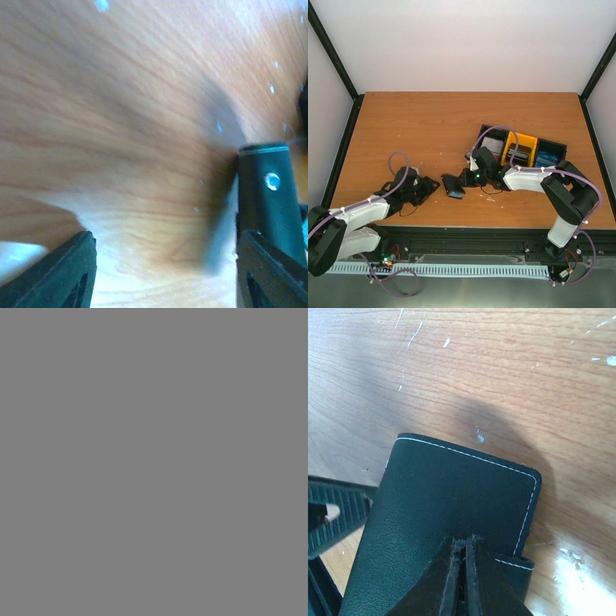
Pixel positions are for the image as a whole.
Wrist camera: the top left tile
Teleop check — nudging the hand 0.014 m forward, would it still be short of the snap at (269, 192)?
yes
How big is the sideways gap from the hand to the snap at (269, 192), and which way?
2.0 in to the right
